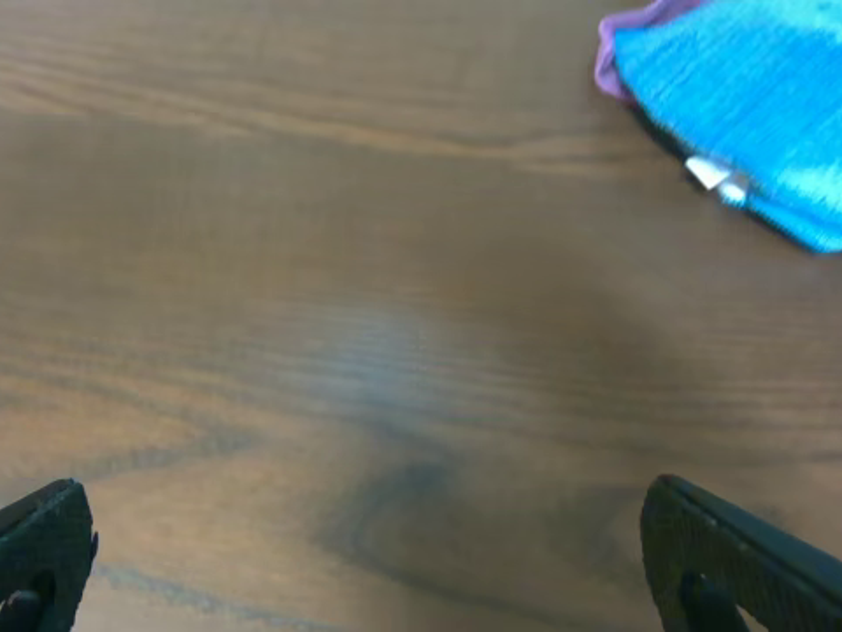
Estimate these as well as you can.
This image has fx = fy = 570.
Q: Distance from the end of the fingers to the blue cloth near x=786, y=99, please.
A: 11.9 inches.
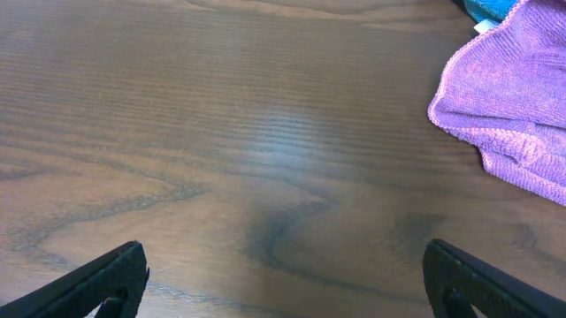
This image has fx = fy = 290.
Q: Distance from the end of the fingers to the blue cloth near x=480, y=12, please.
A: 11.7 inches.
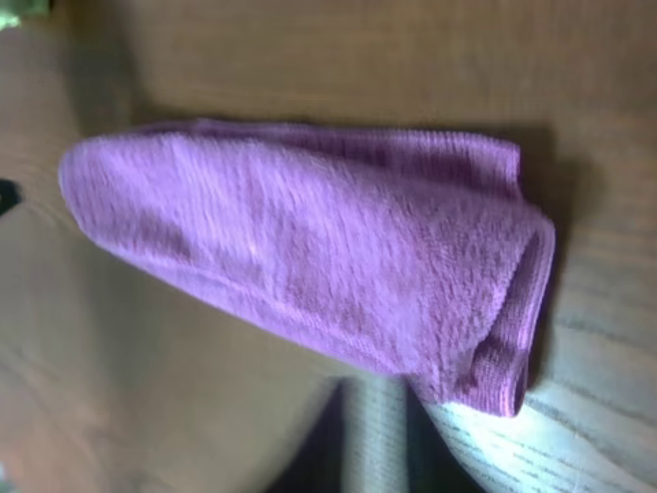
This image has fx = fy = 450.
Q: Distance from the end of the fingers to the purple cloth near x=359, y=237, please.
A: 3.7 inches.
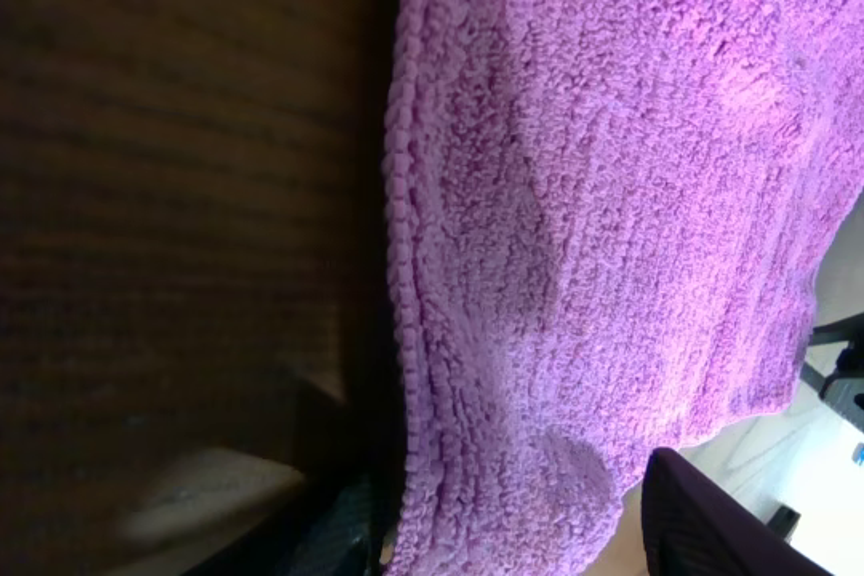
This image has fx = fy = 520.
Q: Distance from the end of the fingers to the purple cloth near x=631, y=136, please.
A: 3.2 inches.
